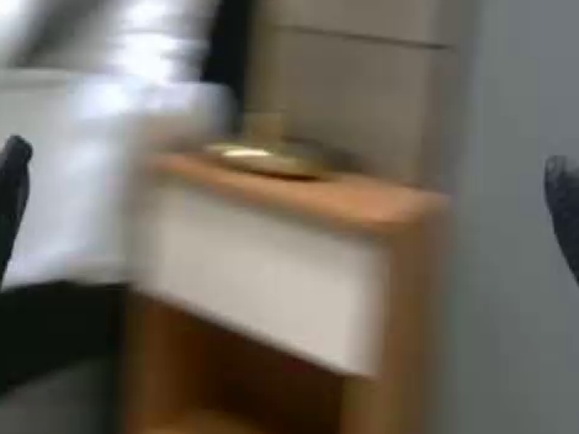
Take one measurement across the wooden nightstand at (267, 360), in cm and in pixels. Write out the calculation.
Real span ≈ 44.6 cm
Edge pixels: (130, 339), (416, 383)
Apparent span = √((416 − 130)² + (383 − 339)²) = 289 px
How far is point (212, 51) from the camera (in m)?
1.168
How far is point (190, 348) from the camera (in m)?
1.053
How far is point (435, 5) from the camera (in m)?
0.978
